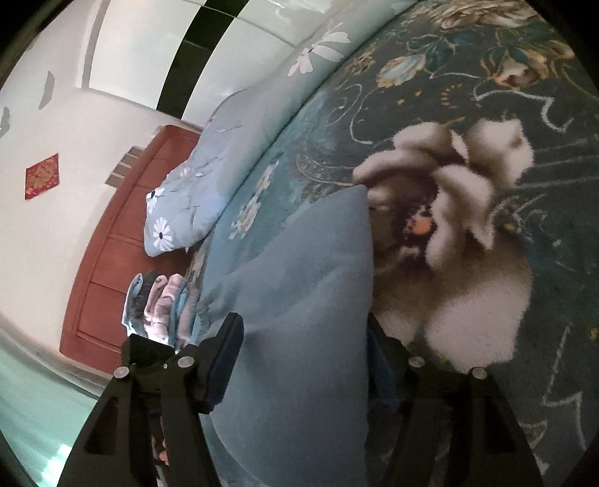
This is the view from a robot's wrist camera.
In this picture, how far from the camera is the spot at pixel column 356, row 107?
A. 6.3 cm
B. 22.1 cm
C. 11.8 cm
B
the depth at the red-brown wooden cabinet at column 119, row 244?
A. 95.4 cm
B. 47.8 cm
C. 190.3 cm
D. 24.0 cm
A
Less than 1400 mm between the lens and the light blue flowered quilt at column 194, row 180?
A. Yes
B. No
A
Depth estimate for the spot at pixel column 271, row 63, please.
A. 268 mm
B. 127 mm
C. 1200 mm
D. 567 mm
C
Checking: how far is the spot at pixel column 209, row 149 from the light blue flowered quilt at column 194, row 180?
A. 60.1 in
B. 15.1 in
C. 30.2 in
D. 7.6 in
D
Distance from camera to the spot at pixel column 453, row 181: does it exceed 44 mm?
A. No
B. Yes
B
